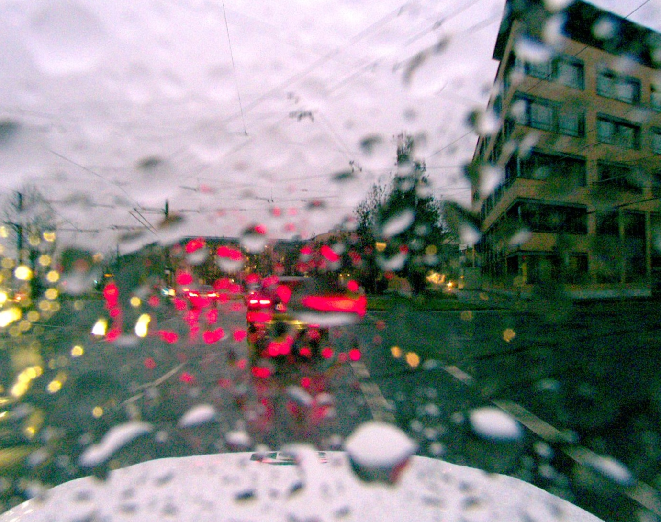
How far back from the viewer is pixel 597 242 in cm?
3671

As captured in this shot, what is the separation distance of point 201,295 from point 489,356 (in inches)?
858

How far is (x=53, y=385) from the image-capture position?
25412 mm

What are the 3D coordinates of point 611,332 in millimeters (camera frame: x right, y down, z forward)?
(7276, 1874, 13061)

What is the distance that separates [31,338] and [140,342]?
8.41 m

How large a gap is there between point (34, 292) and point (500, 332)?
996 inches

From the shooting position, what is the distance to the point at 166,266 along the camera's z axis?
3441 cm

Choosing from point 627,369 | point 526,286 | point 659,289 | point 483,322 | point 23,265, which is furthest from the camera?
point 659,289

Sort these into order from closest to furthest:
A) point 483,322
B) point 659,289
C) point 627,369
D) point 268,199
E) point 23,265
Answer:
point 627,369
point 483,322
point 268,199
point 23,265
point 659,289

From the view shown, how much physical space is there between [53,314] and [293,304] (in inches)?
901

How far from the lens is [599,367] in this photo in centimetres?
809

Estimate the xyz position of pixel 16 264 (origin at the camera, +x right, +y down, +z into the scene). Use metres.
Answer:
(-18.38, 0.17, 25.13)

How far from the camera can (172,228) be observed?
34.3m

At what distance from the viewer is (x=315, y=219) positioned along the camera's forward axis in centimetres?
973

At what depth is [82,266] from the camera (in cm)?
2703

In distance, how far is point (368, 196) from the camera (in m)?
29.9

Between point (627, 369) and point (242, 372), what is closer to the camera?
point (627, 369)

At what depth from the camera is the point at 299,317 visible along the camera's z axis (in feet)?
31.6

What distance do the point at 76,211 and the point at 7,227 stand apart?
902 cm

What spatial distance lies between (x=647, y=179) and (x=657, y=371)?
3938 centimetres

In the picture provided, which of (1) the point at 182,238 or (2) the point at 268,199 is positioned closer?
(2) the point at 268,199

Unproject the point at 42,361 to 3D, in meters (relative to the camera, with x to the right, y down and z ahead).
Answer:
(-17.02, 5.81, 25.41)

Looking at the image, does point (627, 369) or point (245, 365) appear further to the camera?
point (245, 365)
